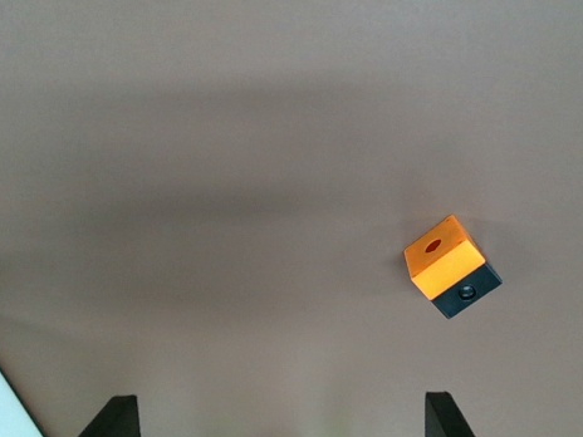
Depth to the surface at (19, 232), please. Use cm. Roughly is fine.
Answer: 61 centimeters
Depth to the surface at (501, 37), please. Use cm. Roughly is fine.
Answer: 47 centimeters
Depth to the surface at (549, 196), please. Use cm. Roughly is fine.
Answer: 53 centimeters
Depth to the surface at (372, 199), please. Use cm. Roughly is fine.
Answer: 55 centimeters
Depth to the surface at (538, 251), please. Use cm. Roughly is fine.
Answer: 55 centimeters
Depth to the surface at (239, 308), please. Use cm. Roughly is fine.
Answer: 62 centimeters
